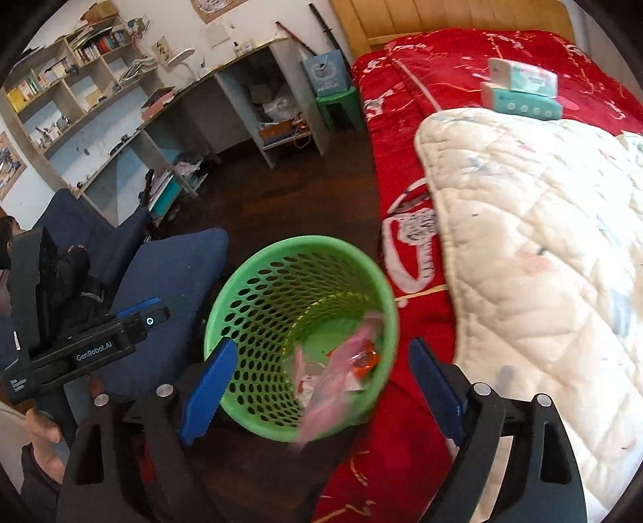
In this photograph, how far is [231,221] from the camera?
1335 mm

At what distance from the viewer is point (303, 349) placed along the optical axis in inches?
20.23

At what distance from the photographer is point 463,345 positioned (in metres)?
0.159

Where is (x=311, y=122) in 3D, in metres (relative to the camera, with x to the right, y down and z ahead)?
(-0.052, -0.859, 1.223)

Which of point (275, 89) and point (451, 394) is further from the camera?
point (275, 89)

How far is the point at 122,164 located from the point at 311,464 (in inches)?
80.71

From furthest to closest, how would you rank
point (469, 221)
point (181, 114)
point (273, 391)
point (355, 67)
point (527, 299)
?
point (181, 114)
point (355, 67)
point (273, 391)
point (469, 221)
point (527, 299)

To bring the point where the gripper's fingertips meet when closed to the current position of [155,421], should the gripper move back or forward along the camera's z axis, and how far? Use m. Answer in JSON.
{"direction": "back", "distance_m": 0.077}

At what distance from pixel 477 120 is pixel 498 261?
10.13 inches

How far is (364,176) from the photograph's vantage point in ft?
3.651

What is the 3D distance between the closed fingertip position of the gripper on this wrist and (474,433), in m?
0.092

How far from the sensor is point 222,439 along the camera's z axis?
27.26 inches

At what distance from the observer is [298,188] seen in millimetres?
1255

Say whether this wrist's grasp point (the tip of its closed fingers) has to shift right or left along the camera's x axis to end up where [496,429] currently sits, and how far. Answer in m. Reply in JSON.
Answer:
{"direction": "right", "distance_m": 0.049}

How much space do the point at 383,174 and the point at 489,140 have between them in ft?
0.648

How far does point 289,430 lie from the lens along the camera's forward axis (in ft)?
0.765

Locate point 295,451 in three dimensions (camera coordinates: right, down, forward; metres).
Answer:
(-0.078, 0.543, 0.611)

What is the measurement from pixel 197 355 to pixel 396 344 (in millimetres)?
386

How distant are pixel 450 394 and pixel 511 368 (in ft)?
0.289

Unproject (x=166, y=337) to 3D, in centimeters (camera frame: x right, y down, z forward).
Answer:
(-29.2, 12.1, 39.1)

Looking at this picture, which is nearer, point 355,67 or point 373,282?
point 373,282

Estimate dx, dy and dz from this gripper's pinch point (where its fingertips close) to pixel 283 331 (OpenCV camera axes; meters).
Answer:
(-0.075, 0.080, 0.355)

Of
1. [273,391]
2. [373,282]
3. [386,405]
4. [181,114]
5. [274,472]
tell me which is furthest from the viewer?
[181,114]

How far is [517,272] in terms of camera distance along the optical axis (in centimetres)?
13.5

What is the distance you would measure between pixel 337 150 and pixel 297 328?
1.184 meters

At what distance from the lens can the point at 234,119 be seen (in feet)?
5.329

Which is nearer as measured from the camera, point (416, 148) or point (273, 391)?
point (416, 148)
